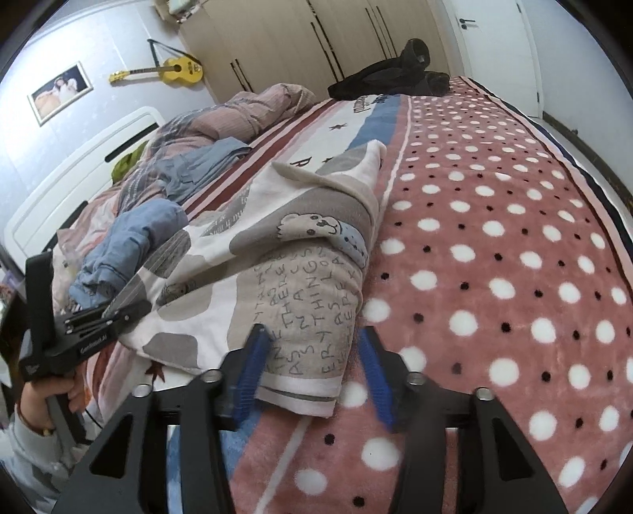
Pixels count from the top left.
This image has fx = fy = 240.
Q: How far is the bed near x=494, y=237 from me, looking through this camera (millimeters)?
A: Approximately 156 mm
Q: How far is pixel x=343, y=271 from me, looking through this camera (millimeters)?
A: Approximately 143 mm
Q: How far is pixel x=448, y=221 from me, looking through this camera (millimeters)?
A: Approximately 188 mm
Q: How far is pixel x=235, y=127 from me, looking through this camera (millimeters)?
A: Approximately 806 mm
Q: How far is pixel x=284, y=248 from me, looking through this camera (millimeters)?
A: Approximately 157 mm
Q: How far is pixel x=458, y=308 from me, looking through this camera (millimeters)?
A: Approximately 136 mm
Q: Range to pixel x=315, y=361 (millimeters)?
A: Approximately 123 mm
